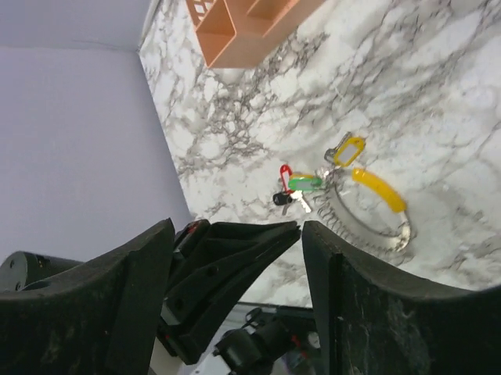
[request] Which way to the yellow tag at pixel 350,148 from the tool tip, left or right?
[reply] Right
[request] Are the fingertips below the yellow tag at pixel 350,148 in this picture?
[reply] Yes
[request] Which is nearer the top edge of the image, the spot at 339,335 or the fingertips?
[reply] The fingertips
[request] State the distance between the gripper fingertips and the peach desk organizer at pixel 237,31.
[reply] 33.2 cm
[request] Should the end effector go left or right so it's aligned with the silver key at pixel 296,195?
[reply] Right
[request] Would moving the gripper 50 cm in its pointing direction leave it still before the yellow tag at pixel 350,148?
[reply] No
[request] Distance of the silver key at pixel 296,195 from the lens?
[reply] 49.8 cm
